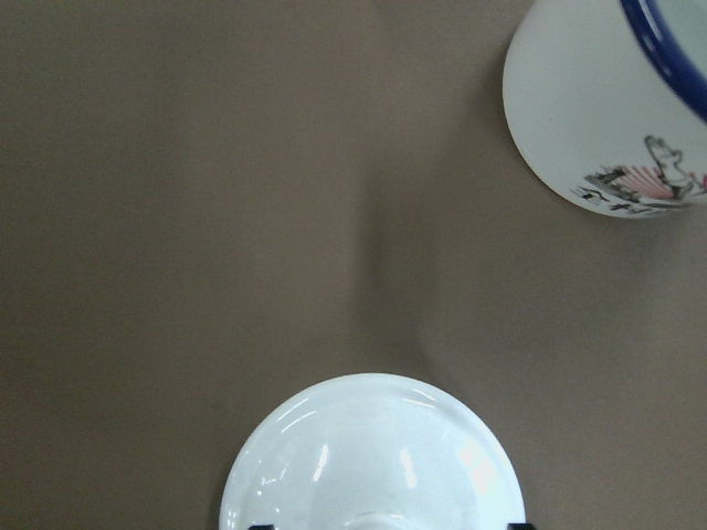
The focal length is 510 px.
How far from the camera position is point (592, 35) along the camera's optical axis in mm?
125

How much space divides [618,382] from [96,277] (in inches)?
8.00

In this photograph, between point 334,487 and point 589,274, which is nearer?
point 334,487

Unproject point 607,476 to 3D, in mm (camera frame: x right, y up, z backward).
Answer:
(97, -80, -195)

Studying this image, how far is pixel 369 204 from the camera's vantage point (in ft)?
0.650

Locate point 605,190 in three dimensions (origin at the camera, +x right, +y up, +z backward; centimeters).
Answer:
(8.4, 2.6, -17.1)

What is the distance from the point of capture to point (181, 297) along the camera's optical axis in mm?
196

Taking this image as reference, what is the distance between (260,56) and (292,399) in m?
0.132

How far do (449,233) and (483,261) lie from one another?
17mm

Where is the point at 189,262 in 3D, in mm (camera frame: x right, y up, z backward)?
(-63, 2, -196)

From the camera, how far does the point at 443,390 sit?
19.5cm

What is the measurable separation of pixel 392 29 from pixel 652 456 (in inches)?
7.61

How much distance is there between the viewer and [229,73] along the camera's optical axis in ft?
0.655

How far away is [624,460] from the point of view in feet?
0.641

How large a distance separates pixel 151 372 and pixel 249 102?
11.0cm

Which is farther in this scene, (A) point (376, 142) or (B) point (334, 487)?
(A) point (376, 142)

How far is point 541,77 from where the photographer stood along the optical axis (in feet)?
0.527

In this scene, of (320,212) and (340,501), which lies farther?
(320,212)

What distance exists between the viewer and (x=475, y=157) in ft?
0.653

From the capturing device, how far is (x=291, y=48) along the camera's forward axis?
200 mm

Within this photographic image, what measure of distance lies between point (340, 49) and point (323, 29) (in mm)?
11
